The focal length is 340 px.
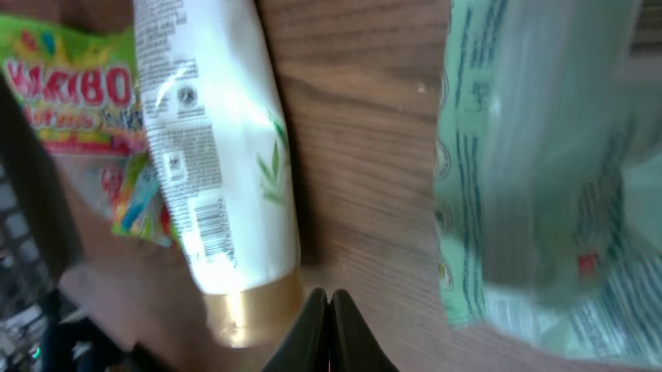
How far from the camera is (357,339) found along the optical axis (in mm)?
65

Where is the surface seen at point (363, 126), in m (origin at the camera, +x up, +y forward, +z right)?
(0.024, 0.142, 0.015)

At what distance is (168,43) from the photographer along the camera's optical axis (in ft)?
0.46

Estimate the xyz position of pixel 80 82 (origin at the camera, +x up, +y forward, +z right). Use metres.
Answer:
(0.066, 0.214, -0.160)

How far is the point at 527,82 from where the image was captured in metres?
0.08

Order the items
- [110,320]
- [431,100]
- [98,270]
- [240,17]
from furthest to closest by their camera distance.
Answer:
[110,320] → [98,270] → [240,17] → [431,100]

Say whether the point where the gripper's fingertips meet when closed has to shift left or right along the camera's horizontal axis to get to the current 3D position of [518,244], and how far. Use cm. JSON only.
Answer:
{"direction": "right", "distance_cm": 4.8}

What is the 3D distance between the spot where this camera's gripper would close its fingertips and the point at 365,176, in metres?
0.07

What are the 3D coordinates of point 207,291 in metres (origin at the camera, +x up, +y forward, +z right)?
(-0.049, 0.153, -0.055)

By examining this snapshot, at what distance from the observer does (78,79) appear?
21.5 centimetres

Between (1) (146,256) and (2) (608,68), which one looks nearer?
(2) (608,68)

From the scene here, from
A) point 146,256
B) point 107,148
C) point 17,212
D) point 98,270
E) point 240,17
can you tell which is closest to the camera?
point 240,17

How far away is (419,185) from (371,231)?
36mm

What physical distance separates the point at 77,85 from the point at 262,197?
16.5 centimetres

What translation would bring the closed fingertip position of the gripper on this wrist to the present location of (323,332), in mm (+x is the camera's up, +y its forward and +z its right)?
(1, -19, -1)

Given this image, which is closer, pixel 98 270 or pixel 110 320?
pixel 98 270

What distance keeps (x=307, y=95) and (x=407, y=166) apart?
56 mm

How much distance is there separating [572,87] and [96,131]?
26.3 centimetres

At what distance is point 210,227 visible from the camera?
0.14m

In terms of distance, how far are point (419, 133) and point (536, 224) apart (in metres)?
0.06

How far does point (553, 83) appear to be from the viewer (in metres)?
0.07

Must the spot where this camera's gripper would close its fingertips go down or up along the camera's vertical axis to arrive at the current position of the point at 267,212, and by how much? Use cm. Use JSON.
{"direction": "up", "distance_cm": 2.2}

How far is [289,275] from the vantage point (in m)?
0.16

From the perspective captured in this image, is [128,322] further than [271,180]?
Yes

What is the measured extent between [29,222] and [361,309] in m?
0.42

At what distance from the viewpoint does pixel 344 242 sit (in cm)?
17.1

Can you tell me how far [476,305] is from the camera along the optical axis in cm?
9.7
